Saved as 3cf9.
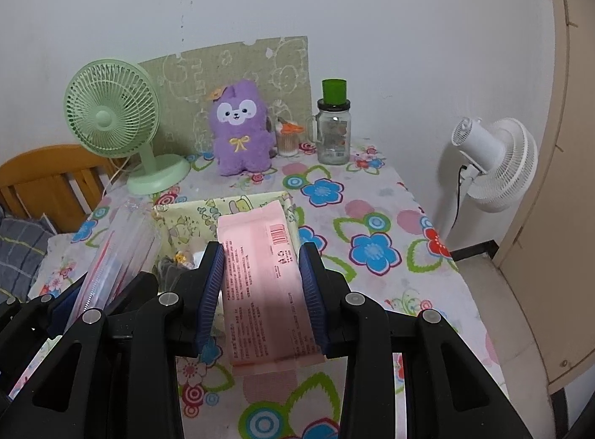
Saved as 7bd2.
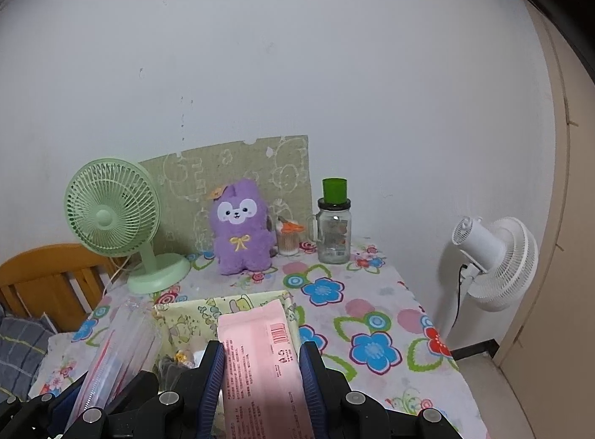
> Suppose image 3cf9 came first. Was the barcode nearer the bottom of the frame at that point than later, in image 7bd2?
no
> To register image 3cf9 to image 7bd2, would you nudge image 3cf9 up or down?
down
